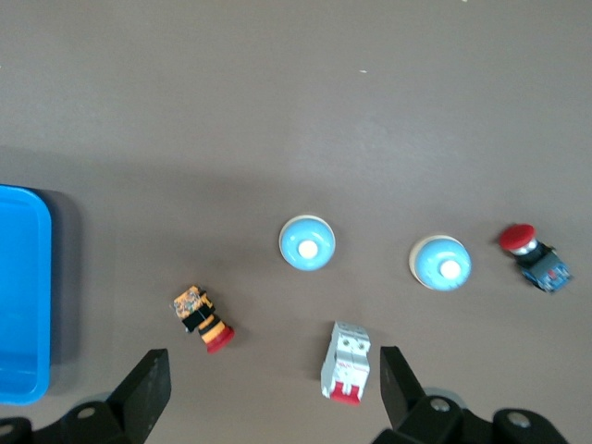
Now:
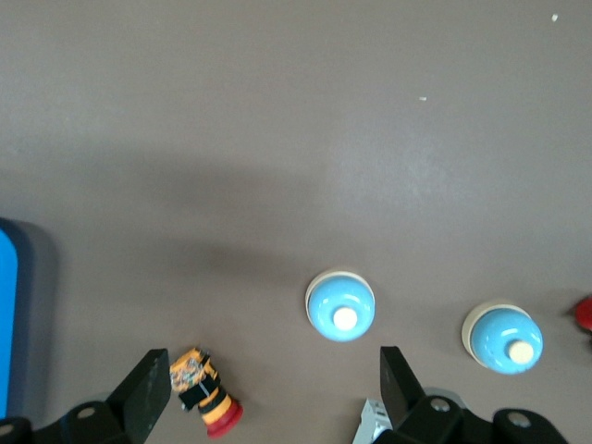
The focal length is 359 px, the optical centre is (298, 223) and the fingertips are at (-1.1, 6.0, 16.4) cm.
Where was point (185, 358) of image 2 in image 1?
[186, 291]
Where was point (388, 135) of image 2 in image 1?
[337, 103]
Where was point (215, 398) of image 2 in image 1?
[211, 322]
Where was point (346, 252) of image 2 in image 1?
[310, 200]
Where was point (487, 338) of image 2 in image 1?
[426, 263]
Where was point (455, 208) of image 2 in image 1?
[396, 159]
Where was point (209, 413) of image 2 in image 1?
[207, 334]
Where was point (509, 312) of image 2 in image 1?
[444, 241]
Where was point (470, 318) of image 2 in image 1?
[414, 249]
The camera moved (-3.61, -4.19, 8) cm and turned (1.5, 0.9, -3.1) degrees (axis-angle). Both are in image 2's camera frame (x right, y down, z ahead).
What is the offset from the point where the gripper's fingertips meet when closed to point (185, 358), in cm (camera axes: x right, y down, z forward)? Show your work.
Same point in image 1: (186, 291)
Lens distortion: small
Without the rotation = (186, 291) rotated by (-1.5, -0.9, 3.1) degrees = (175, 295)
Shift in y = 295 - 358 = -63 px
Pixels from centre = 295 - 223 = 72 px
Depth = (focal length * move down - pixels from centre * move ahead) / shift = (359 * (-4.19) - 72 * 8) / (-63) = (-1504.21 - 576) / (-63) = -2080.21 / (-63) = 33.0 cm
Right of the camera = (x - centre x) * depth / focal length = (185 - 298) * 33.0 / 359 = -10.4 cm
Down from the camera = (y - centre y) * depth / focal length = (358 - 223) * 33.0 / 359 = 12.4 cm
From the fingertips = (right, down, depth) - fingertips = (-10.4, 12.4, 33.0) - (-1.1, 6.0, 16.4) = (-9.3, 6.4, 16.6) cm
Would closing now pinch that exact spot? no
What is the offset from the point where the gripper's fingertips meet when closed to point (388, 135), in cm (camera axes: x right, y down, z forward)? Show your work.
Same point in image 1: (337, 103)
Lens distortion: small
Without the rotation = (337, 103) rotated by (-1.5, -0.9, 3.1) degrees = (337, 116)
Shift in x = 337 - 388 = -51 px
Pixels from centre = 337 - 298 = 39 px
Depth = (focal length * move right - pixels from centre * move ahead) / shift = (359 * (-3.61) - 39 * 8) / (-51) = (-1295.99 - 312) / (-51) = -1607.99 / (-51) = 31.5 cm
Right of the camera = (x - centre x) * depth / focal length = (388 - 298) * 31.5 / 359 = 7.9 cm
Down from the camera = (y - centre y) * depth / focal length = (135 - 223) * 31.5 / 359 = -7.7 cm
From the fingertips = (right, down, depth) - fingertips = (7.9, -7.7, 31.5) - (-1.1, 6.0, 16.4) = (9.0, -13.7, 15.1) cm
Would closing now pinch that exact spot? no
